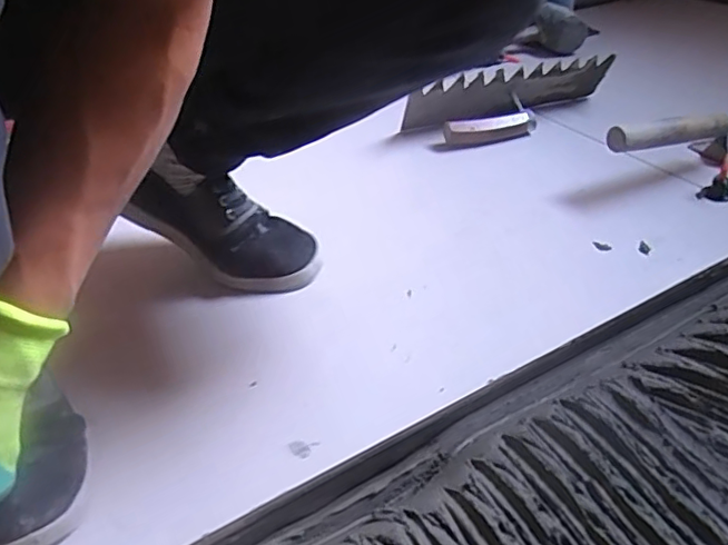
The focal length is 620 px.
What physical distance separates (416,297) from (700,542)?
0.29 metres

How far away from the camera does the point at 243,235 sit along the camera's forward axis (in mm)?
596

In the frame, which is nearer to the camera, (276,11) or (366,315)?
(276,11)

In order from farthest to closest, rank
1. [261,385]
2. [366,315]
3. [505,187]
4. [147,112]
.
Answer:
1. [505,187]
2. [366,315]
3. [261,385]
4. [147,112]

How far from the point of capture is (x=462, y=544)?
40.7 centimetres

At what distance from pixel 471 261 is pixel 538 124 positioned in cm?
29.8

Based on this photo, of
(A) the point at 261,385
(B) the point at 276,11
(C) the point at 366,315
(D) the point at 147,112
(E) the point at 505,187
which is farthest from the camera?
(E) the point at 505,187

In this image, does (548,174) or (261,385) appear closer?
(261,385)

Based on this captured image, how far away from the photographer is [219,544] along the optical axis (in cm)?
42.2

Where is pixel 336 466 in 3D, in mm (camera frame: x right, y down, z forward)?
(-18, 134, 445)

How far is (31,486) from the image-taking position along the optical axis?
41.0 cm

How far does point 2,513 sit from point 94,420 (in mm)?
90

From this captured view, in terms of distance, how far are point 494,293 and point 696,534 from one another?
9.92 inches

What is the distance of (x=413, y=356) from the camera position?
52.0 cm

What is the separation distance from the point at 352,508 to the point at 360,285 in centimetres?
21.5

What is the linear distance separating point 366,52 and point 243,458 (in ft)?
0.99

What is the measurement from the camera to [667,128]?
0.65m

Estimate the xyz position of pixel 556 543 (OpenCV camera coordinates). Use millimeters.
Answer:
(122, 171, 402)

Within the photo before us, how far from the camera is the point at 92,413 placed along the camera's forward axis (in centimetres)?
48.5

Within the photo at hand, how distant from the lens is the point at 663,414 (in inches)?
18.52

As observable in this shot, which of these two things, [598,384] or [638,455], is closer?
[638,455]

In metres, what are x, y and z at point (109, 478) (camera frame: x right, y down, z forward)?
(-0.171, 0.138, 0.442)

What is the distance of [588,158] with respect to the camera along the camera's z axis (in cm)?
77.2
